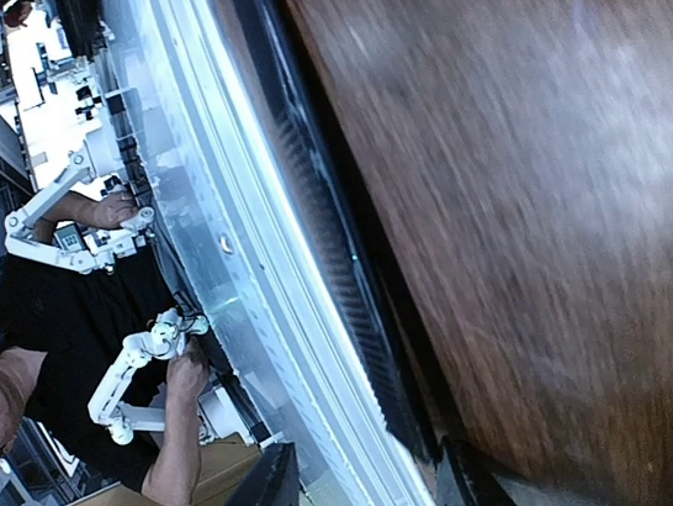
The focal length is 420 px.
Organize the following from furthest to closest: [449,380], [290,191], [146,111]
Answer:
[146,111] > [290,191] > [449,380]

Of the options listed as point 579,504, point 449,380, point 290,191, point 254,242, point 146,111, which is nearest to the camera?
point 579,504

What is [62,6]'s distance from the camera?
0.419m

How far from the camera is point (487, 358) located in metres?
0.068

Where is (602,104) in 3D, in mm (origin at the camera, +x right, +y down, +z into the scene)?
(26, -14, 33)

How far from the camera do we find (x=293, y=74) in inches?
3.06

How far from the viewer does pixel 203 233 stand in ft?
0.828

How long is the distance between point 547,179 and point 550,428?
4.3 centimetres

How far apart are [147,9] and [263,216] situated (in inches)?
5.31

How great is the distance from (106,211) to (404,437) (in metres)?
0.957

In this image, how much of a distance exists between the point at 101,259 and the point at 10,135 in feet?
9.588

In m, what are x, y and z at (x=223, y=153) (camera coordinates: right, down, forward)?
(-0.044, -0.038, 0.155)

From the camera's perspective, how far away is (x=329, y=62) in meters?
0.071

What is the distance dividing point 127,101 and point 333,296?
1.639 ft

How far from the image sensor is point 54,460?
279.4cm

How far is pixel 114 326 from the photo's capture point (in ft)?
2.784

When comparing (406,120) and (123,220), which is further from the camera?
(123,220)

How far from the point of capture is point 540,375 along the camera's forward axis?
0.058 m

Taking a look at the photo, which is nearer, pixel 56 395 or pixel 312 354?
pixel 312 354

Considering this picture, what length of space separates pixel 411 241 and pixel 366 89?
27 millimetres

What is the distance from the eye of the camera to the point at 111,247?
0.839 m

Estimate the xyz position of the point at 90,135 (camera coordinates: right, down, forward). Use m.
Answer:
(-0.542, -0.251, 0.785)
